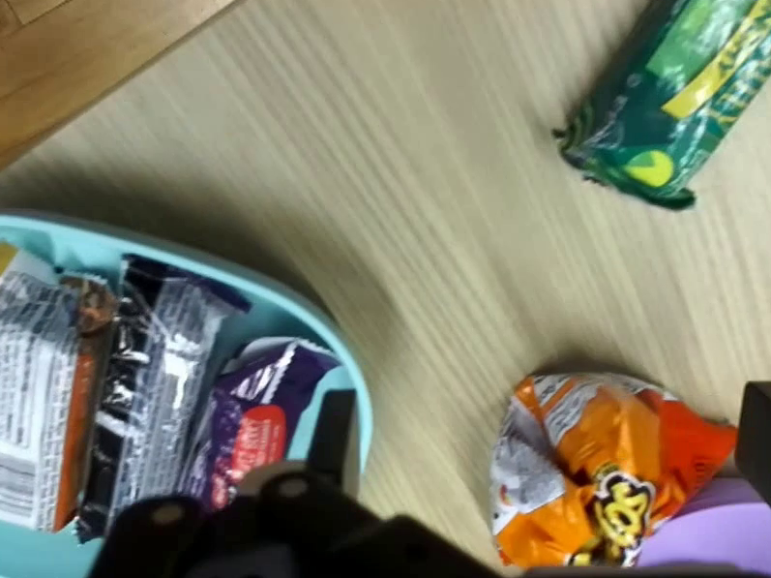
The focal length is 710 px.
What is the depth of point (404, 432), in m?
0.309
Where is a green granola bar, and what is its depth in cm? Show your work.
Pixel: (662, 110)
Edges: (636, 37), (743, 108)
Size in pixels = √((743 - 636)² + (108 - 37)²) = 128 px
Physical size ≈ 3.9 cm
Depth = focal length × physical size / size in pixels = 710 × 3.9 / 128 = 21.6 cm
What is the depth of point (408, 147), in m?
0.243
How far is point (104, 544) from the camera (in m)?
0.103
